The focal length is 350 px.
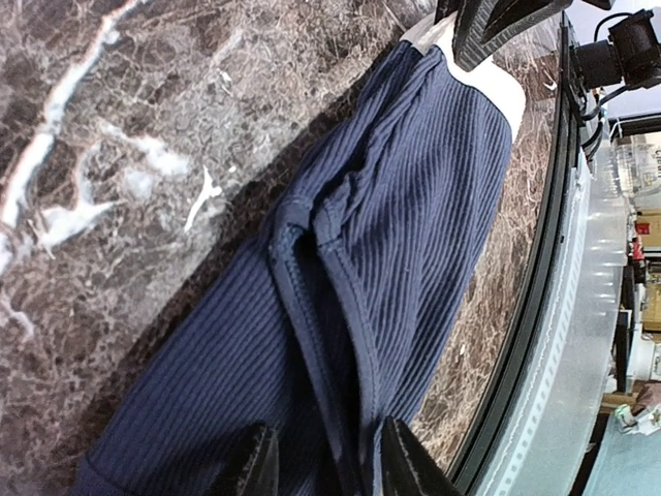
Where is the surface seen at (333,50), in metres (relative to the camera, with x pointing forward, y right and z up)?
(0.117, 0.004, 0.073)

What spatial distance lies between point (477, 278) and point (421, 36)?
0.12 m

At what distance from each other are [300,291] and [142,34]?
0.08m

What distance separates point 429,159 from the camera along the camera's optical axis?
0.375 feet

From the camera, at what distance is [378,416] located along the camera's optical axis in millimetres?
88

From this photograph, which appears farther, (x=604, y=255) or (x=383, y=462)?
(x=604, y=255)

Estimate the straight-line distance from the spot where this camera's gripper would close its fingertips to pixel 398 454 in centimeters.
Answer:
2.7

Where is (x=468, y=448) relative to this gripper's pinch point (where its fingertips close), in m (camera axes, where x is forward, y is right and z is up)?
(0.081, 0.083, -0.063)

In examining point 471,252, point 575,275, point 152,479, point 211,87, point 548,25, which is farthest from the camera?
point 548,25

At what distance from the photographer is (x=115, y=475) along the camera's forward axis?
0.206ft

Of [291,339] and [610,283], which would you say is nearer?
[291,339]

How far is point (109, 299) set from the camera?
0.08 m

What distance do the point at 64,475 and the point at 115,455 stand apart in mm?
23

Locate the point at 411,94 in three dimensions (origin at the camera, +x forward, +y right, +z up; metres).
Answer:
(0.113, 0.031, 0.054)

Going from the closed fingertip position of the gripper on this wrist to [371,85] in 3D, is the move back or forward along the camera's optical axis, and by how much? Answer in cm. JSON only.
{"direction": "forward", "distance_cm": 2.5}

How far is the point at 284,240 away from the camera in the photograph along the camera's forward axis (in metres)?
0.09

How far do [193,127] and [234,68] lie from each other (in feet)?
0.08

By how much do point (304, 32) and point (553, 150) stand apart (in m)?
0.27

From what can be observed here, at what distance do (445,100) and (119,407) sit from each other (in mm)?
149

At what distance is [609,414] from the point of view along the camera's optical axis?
59.4 centimetres

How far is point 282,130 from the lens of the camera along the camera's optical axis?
0.343 feet

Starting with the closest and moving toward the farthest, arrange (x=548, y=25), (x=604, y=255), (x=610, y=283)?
(x=548, y=25)
(x=604, y=255)
(x=610, y=283)

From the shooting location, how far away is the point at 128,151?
7.8 centimetres

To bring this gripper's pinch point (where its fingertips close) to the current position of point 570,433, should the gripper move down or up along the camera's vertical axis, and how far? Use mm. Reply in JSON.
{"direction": "down", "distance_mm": 182}

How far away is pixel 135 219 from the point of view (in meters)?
0.08

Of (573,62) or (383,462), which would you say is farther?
(573,62)

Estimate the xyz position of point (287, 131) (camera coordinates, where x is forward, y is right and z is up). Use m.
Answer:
(0.106, -0.011, 0.037)
